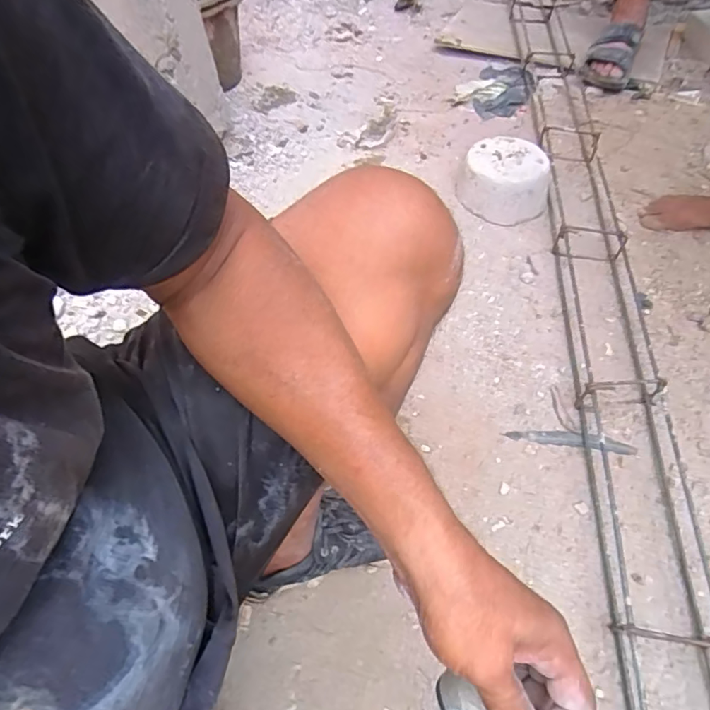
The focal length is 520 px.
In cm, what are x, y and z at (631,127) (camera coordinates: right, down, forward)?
(63.8, -52.3, 115.1)

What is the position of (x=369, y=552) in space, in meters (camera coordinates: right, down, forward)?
(0.020, 0.240, 0.629)

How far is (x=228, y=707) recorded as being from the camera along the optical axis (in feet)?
1.96

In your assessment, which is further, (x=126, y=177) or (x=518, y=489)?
(x=518, y=489)

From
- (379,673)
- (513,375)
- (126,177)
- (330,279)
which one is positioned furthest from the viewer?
(513,375)

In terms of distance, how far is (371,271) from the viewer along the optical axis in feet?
1.26

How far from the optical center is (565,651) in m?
0.29

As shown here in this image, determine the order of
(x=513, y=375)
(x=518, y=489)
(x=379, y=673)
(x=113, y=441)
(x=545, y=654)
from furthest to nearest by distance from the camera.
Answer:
1. (x=513, y=375)
2. (x=518, y=489)
3. (x=379, y=673)
4. (x=113, y=441)
5. (x=545, y=654)

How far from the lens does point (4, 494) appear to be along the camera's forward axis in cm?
19.8

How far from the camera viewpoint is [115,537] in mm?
290

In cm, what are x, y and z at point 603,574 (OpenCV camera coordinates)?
(31.4, 27.5, 63.1)

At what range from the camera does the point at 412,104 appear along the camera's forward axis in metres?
1.28

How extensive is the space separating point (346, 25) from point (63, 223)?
5.356 feet

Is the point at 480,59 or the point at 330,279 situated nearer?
the point at 330,279

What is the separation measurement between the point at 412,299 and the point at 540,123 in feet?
3.05

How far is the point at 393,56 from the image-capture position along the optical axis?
4.709 ft

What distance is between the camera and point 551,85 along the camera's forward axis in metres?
1.26

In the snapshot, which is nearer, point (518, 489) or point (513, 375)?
point (518, 489)

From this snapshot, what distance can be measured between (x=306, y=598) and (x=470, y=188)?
756 millimetres

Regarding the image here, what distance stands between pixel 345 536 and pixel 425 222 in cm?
38.2

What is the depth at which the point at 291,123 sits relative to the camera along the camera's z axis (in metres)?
1.26

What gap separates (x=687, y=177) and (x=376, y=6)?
1122 mm

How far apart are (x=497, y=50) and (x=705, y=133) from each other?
0.58 metres
